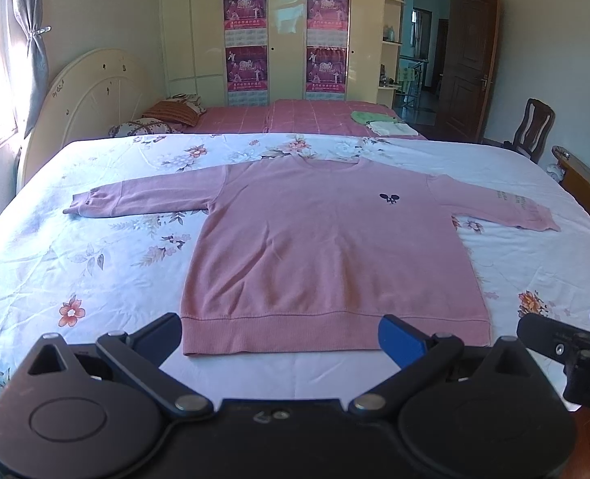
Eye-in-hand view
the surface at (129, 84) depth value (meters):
1.68
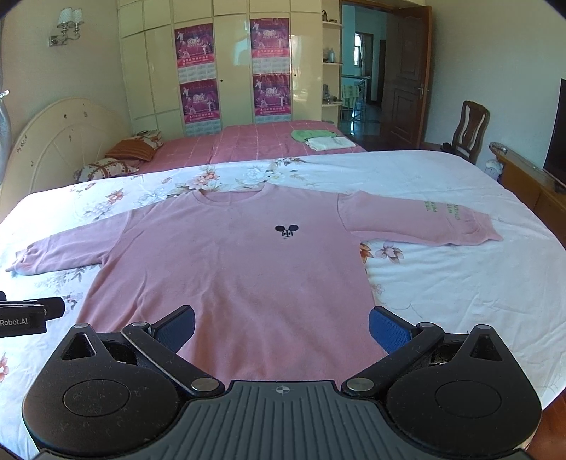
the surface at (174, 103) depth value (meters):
2.29
